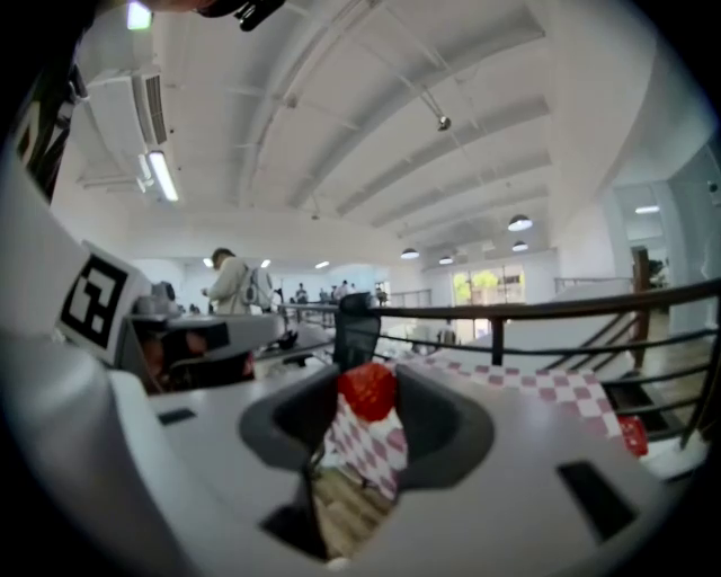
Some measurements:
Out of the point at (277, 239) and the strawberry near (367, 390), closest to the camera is the strawberry near (367, 390).
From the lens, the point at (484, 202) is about 4.01 m away.
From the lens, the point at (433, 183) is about 3.69 m away.
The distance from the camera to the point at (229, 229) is 3.45 m.
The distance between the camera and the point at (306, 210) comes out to 4.52 m.
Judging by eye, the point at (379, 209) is 4.95 m from the camera.
